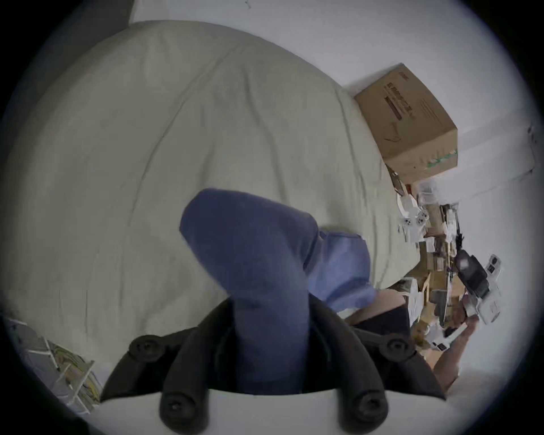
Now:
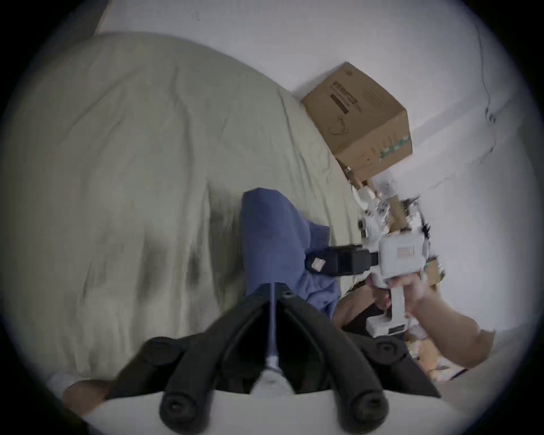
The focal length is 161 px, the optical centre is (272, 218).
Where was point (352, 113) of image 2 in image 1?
[405, 120]
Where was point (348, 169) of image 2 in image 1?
[395, 174]
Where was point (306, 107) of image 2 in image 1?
[359, 105]
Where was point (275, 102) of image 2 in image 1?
[334, 107]
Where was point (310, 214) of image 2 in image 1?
[360, 230]
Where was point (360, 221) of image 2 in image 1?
[399, 231]
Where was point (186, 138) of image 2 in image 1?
[273, 168]
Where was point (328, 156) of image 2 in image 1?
[380, 165]
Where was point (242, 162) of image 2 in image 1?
[315, 187]
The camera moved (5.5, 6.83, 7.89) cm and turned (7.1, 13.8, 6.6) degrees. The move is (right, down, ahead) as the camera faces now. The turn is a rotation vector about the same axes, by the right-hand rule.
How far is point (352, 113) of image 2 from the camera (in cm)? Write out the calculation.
Same point in image 1: (405, 120)
Lens distortion: too large to triangulate
Depth by eye ≈ 72.0 cm
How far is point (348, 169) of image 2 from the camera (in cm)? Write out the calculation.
Same point in image 1: (395, 174)
Lens distortion: too large to triangulate
Depth by eye ≈ 92.7 cm
